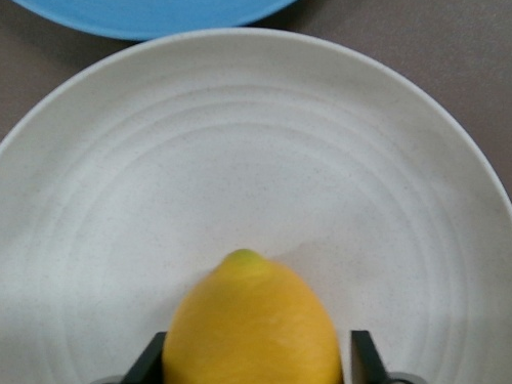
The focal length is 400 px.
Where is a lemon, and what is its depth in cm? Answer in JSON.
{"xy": [254, 354], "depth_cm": 11.7}
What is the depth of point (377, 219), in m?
0.167
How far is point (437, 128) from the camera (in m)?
0.147
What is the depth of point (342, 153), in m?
0.163
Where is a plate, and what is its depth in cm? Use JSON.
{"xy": [369, 180], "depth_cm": 16.5}
